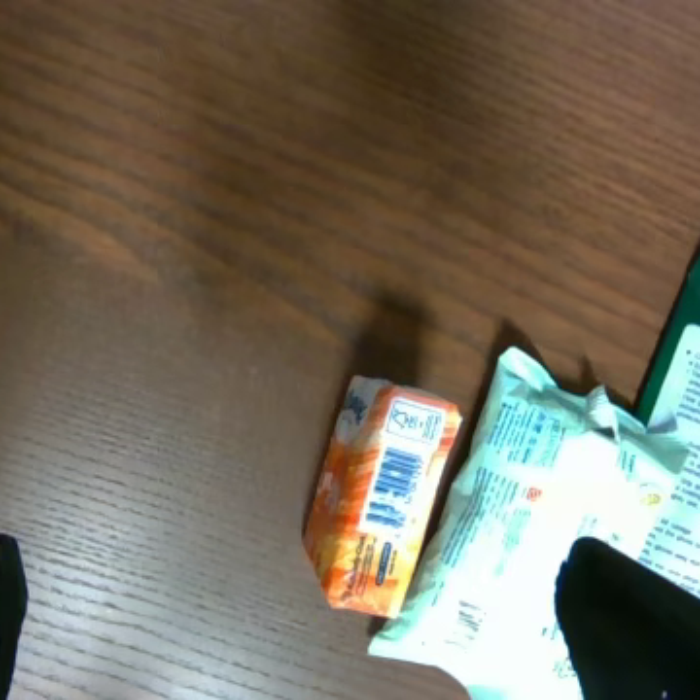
Prompt: Would the package seen at (395,426) remain out ahead of the end effector after it moves 5 centimeters forward?
A. Yes
B. No
Response: A. Yes

